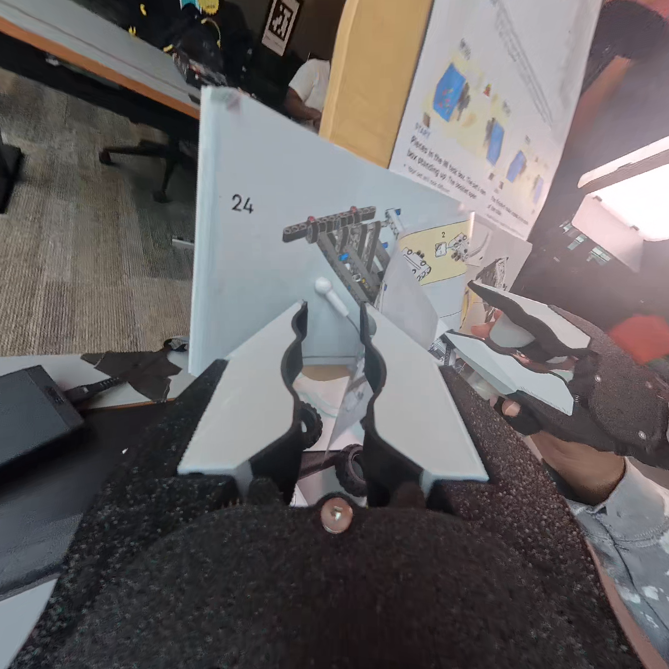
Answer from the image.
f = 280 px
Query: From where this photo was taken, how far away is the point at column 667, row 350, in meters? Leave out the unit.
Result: 2.01
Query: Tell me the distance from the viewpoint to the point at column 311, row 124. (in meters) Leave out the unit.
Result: 1.93
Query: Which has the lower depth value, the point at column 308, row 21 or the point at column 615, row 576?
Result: point at column 615, row 576
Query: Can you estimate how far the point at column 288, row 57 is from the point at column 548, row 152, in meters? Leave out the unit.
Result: 2.36
